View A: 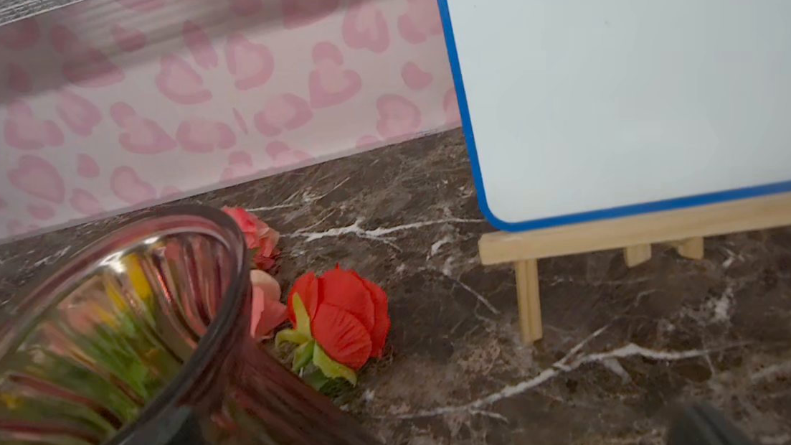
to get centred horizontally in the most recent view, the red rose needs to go right.
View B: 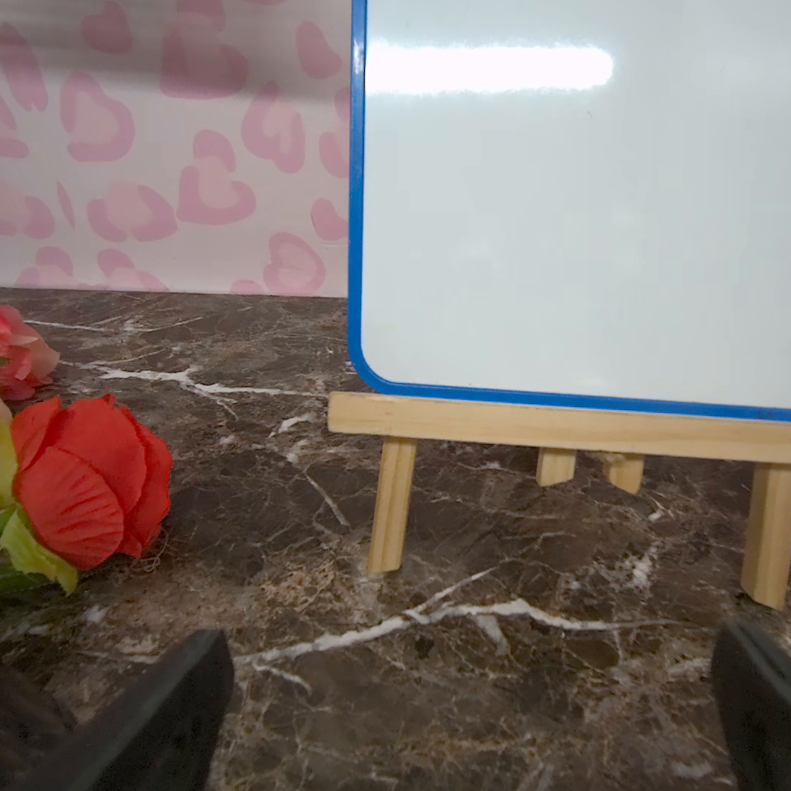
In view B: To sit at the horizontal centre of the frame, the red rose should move right.
